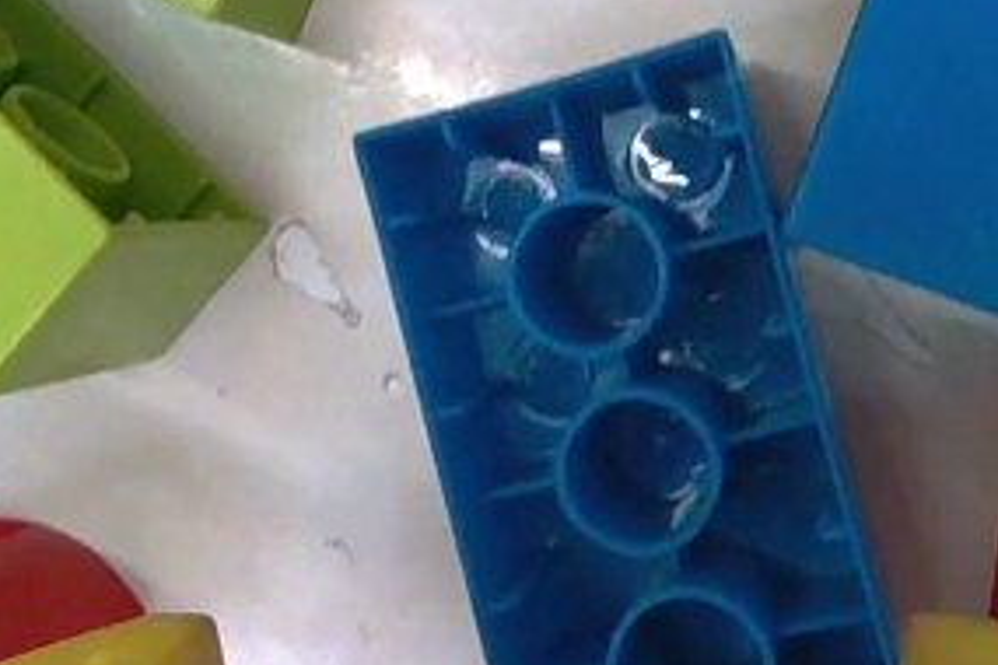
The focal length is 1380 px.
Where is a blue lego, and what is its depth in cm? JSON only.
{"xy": [681, 624], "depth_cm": 11.8}
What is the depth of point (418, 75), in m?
0.136
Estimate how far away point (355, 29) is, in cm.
13.7
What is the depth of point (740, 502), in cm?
11.7
